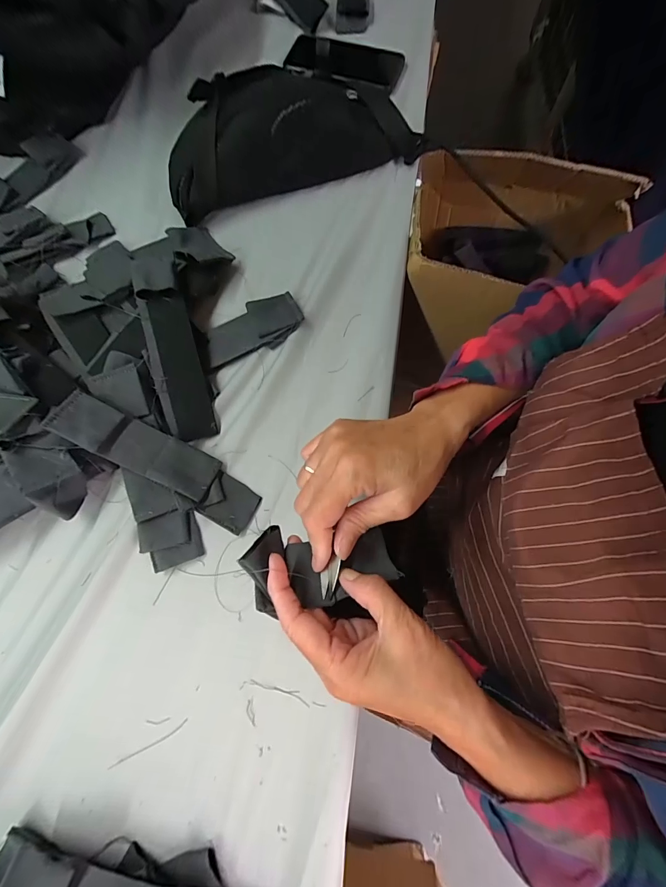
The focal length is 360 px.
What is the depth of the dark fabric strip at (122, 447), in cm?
33.5
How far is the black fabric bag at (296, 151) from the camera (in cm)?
43.2
